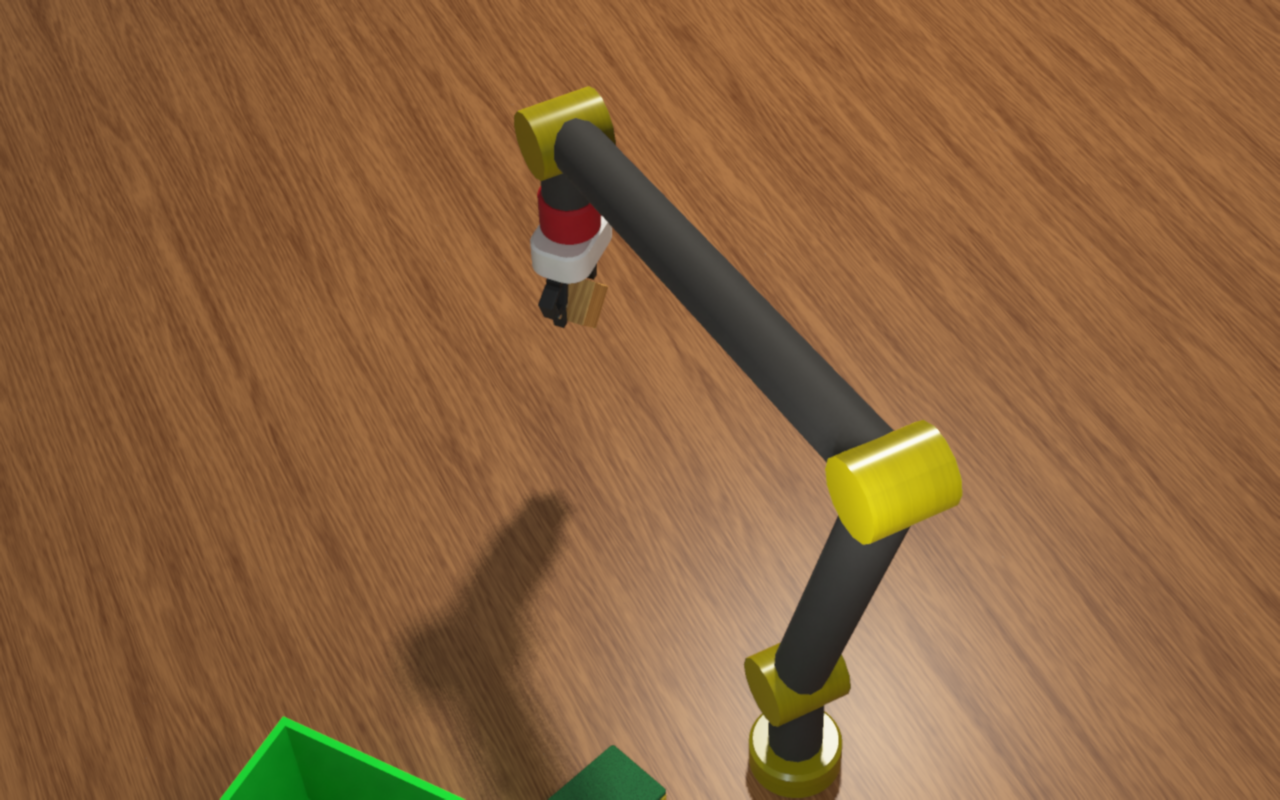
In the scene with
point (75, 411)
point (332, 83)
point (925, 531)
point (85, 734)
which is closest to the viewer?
point (85, 734)

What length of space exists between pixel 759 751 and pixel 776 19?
3.672ft

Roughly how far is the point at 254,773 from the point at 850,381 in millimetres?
771

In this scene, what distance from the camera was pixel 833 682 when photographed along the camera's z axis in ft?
5.421

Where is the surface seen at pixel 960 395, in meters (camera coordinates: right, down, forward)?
(0.336, -0.005, 2.064)

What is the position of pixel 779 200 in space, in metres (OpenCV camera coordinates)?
(0.162, -0.232, 2.284)

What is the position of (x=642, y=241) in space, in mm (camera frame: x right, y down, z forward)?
(2, -125, 1558)

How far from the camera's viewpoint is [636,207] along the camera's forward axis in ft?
5.174

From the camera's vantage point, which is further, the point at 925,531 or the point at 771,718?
the point at 925,531

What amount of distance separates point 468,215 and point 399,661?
2.066ft

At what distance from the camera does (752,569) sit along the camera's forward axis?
1.920m

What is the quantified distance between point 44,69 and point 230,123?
28.5 cm

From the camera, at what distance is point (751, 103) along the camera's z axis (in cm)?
240.7

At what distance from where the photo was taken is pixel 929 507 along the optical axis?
1.306 m

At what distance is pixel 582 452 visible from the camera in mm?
2033

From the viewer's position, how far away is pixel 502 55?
8.185 feet

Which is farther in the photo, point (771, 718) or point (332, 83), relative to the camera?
point (332, 83)

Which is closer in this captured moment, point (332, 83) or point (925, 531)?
point (925, 531)

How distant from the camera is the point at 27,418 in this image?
210.1 centimetres

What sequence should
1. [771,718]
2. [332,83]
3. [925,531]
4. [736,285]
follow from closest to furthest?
[736,285], [771,718], [925,531], [332,83]

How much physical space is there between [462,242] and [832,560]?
3.139 ft

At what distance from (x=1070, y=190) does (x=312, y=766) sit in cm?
111.5

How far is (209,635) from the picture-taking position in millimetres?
1895
